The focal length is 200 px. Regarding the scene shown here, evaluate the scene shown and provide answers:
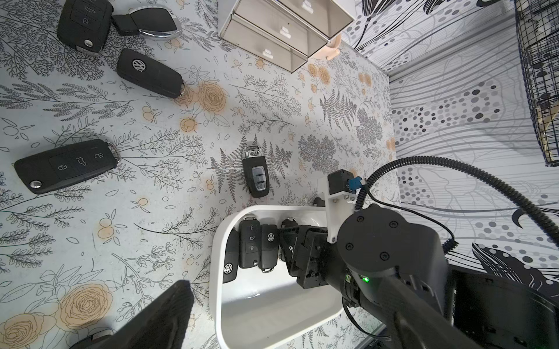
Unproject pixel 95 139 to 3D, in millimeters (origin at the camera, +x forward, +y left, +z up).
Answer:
(201, 191, 35)

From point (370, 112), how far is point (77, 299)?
2.278 ft

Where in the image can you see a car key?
[292, 249]

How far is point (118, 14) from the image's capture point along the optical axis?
0.221 meters

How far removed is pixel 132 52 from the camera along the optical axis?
0.734 feet

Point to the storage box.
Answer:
(216, 271)

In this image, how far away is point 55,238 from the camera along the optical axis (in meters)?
0.186

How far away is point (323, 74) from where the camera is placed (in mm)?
471

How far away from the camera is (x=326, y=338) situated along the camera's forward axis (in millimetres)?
392

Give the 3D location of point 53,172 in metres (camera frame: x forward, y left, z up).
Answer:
(0.178, 0.208, 0.003)

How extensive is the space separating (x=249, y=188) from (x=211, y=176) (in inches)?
2.37

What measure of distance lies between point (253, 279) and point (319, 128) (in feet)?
1.036

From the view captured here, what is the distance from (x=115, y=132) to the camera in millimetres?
221

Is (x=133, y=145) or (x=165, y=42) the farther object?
(x=165, y=42)

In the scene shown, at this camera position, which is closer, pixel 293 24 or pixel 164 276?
pixel 164 276

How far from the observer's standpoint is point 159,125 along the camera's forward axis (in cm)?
24.8

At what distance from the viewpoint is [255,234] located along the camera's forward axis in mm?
295

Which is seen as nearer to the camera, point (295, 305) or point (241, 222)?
point (241, 222)

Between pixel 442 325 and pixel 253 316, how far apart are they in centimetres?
28.8
